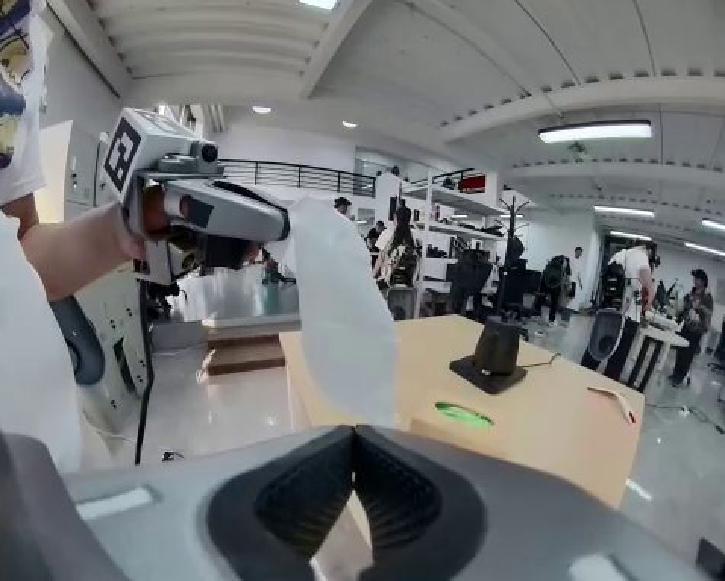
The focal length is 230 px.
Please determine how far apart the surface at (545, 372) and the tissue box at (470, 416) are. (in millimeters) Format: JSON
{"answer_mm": 553}
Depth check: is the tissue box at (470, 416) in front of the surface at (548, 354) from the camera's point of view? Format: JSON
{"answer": true}
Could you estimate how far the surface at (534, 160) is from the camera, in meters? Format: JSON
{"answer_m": 3.022}
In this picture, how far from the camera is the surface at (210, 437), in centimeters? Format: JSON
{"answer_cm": 106.3}
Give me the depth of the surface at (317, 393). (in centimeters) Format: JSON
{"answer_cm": 52.1}
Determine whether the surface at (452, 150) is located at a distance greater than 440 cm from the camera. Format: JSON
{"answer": false}
